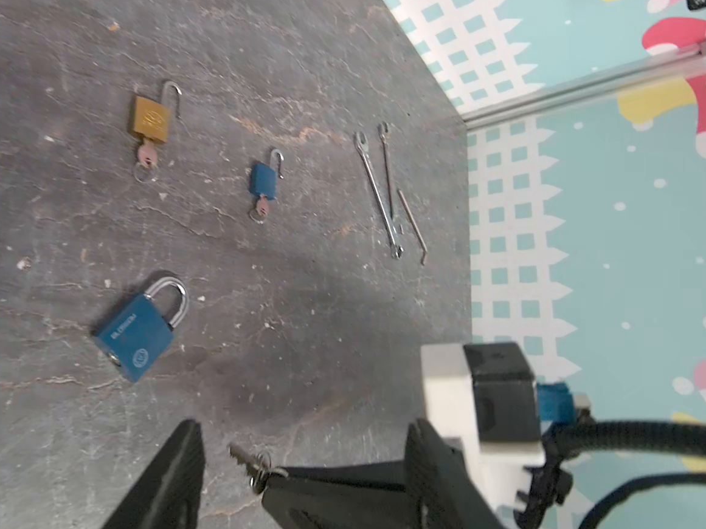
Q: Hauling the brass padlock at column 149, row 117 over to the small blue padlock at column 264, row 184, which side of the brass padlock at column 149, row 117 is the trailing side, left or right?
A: left
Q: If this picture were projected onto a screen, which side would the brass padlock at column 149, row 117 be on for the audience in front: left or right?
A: left
